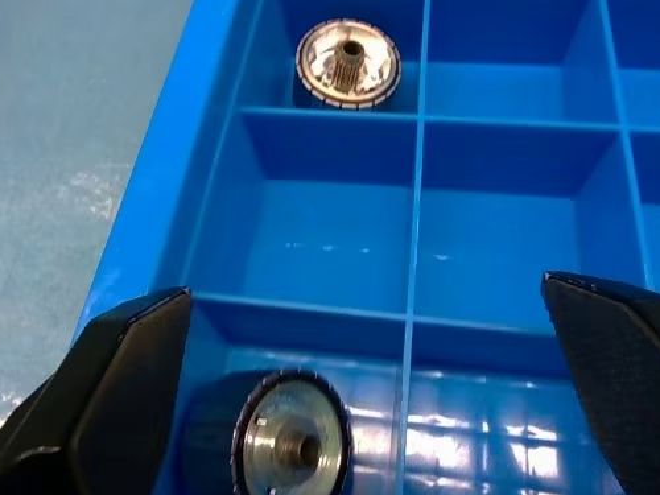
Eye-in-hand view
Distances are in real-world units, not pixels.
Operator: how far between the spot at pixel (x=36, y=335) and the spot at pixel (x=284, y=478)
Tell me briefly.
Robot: ~102 mm
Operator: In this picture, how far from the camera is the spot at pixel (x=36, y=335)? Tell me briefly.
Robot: It's 167 mm away.
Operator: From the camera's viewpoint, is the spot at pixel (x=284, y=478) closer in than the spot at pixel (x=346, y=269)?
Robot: yes
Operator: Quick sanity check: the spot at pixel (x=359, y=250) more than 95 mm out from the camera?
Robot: yes
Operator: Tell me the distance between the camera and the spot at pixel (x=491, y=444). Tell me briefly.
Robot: It's about 139 mm away.
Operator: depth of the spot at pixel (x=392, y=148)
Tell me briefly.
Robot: 160 mm or so.
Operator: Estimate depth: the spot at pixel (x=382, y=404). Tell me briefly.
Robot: I'd estimate 144 mm.
